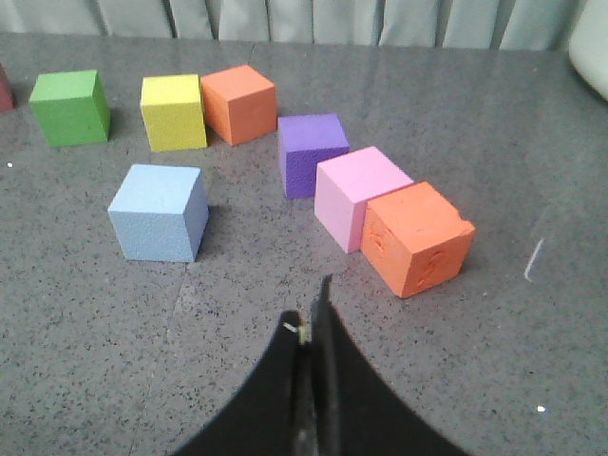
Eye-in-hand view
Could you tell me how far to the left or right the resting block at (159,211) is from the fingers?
11.6 cm left
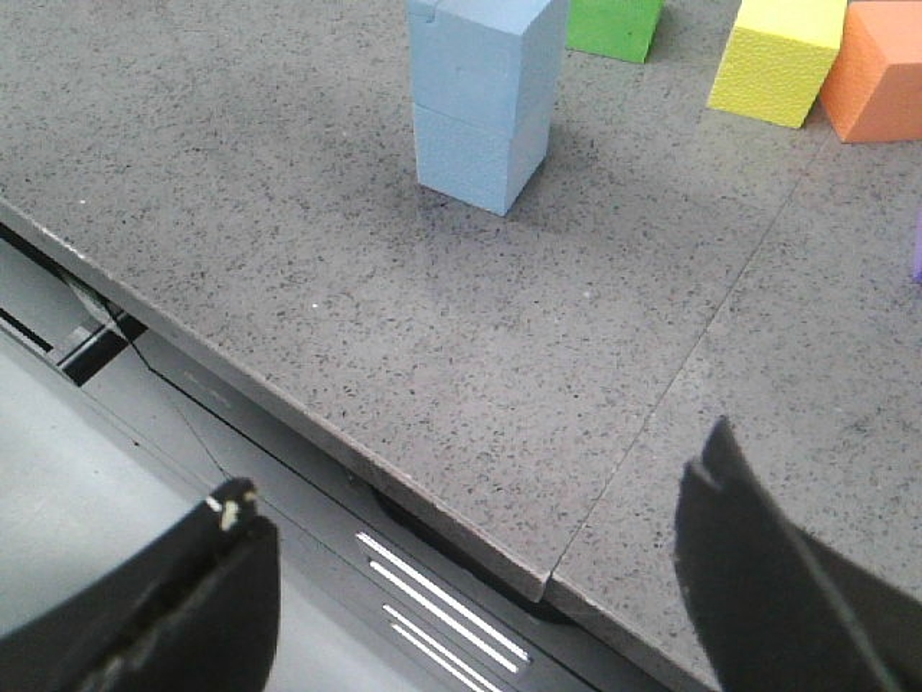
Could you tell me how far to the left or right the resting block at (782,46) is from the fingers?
18.7 cm right
